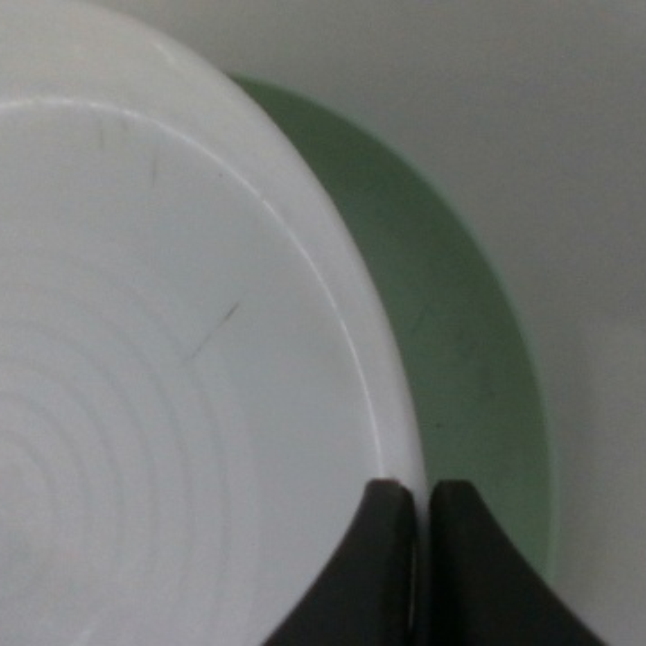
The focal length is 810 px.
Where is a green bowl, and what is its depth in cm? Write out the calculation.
Position in the image: (465, 359)
Edges: (334, 114), (546, 551)
Apparent size = sqrt((546 - 334)**2 + (551 - 114)**2) = 486 px
Actual size ~ 10.7 cm
Depth = focal length * actual size / apparent size = 810 * 10.7 / 486 = 17.8 cm
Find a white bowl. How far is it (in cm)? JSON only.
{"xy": [70, 359], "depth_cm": 15.4}
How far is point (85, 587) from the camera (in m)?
0.152
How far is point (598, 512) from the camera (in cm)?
16.5
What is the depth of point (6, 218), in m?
0.161
